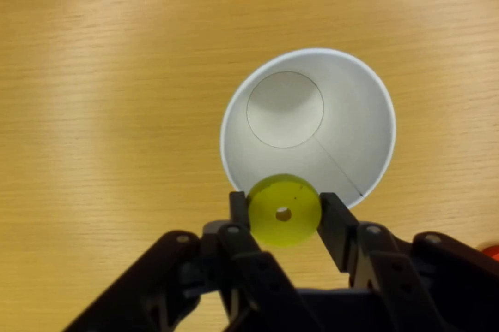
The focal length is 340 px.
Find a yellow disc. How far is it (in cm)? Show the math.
Pixel: (288, 232)
Endpoints: (279, 174), (289, 245)
Size in pixels = sqrt((289 - 279)^2 + (245 - 174)^2) = 72 px
Real size: about 3.5 cm
Distance = focal length * real size / size in pixels = 340 * 3.5 / 72 = 16.5 cm
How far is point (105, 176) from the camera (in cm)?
30.5
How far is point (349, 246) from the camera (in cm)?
13.3
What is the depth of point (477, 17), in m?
0.243
